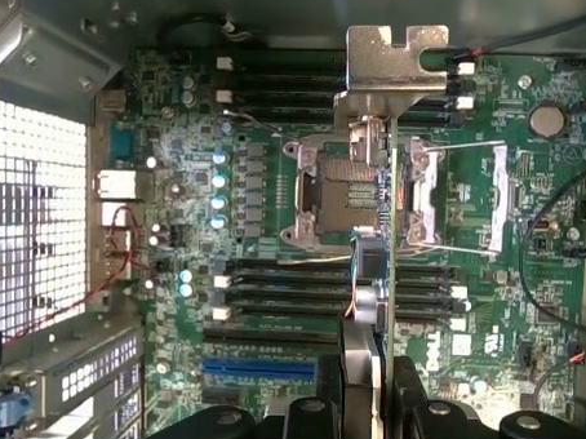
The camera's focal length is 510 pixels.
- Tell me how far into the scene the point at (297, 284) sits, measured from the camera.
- 32.8 cm
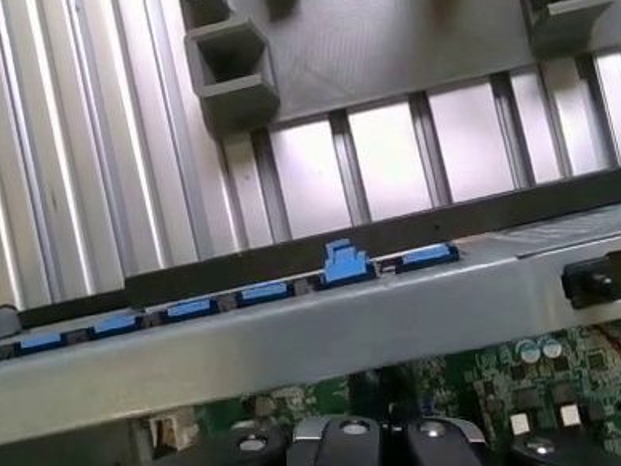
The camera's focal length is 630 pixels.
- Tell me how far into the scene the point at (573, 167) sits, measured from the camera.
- 29.1 cm
